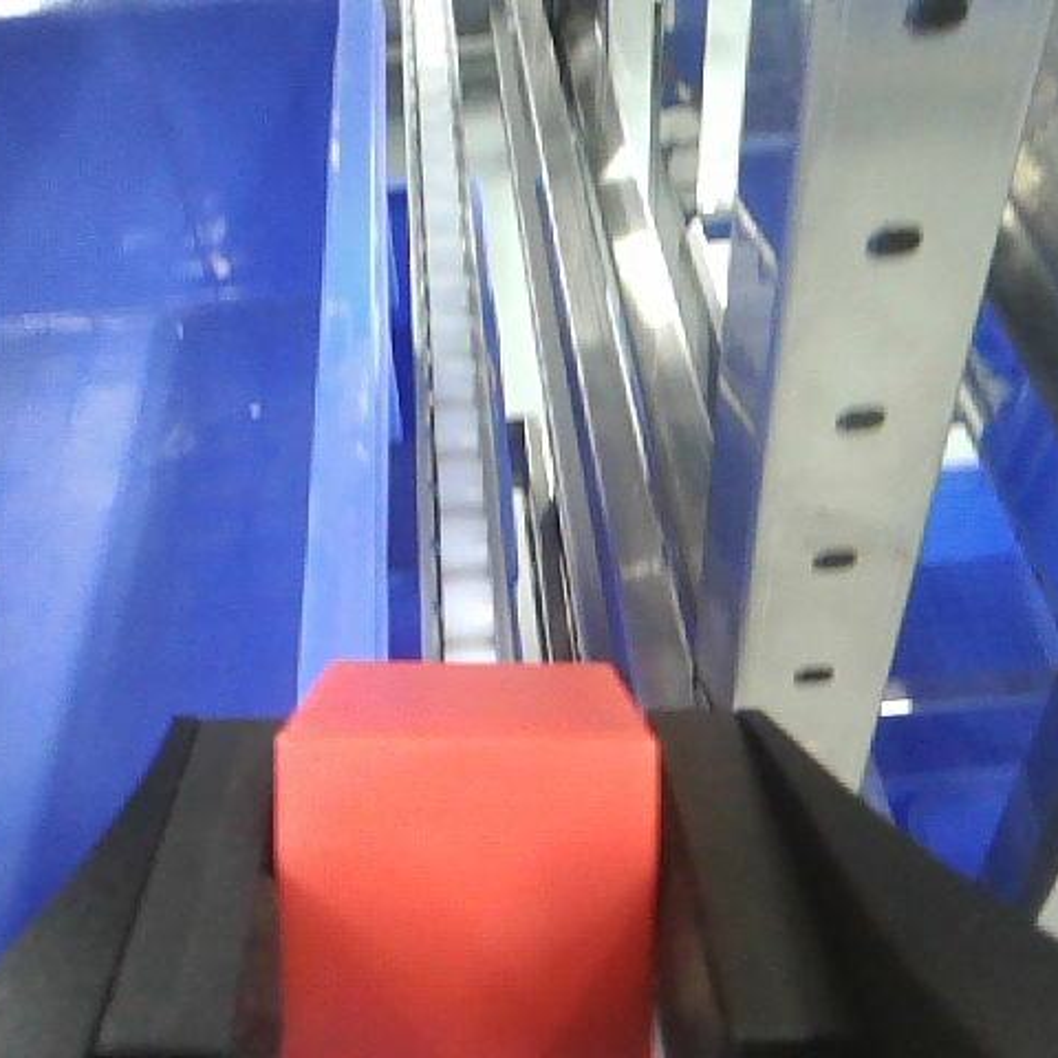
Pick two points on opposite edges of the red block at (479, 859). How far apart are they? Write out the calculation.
Physical size: about 3.2 cm
Edge pixels: (274, 859), (660, 859)
Size in the image = 660 - 274 = 386 px
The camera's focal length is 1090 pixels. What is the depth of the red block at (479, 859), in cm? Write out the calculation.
Distance = focal length * physical size / size in the image = 1090 * 3.2 / 386 = 9.0 cm
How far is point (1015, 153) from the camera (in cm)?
22.2
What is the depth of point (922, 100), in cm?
22.6
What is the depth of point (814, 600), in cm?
31.7
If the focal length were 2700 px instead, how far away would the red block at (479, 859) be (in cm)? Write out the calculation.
Distance = focal length * physical size / size in the image = 2700 * 3.2 / 386 = 22.4 cm
